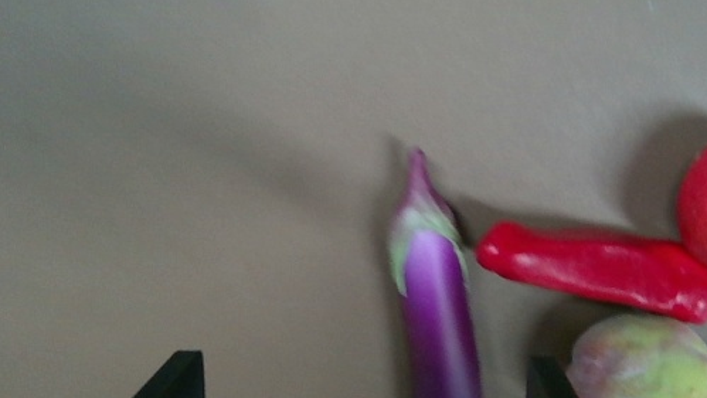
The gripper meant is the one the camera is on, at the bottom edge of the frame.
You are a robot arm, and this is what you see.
Advance the TCP 4.6 centimetres along its approach direction: would it remain short of the chili pepper at x=649, y=275? (yes/no) -> yes
Is the chili pepper at x=649, y=275 right of the gripper or left of it? -> right
In the eye-in-hand camera, how far vertically is the chili pepper at x=649, y=275 from the gripper's approach line in cm? -> 0.5 centimetres up
